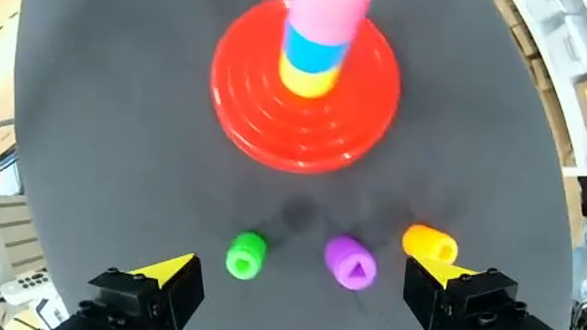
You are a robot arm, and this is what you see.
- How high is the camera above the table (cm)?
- 25.0 cm
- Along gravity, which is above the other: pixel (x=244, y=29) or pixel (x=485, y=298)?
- pixel (x=485, y=298)
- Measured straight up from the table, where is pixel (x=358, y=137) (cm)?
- 2.0 cm
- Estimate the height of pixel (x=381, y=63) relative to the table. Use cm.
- 2.3 cm
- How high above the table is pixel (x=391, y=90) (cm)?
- 2.2 cm
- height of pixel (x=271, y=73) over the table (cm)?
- 2.4 cm
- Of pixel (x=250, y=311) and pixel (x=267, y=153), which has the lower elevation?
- pixel (x=250, y=311)
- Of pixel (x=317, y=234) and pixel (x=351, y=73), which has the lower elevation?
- pixel (x=317, y=234)
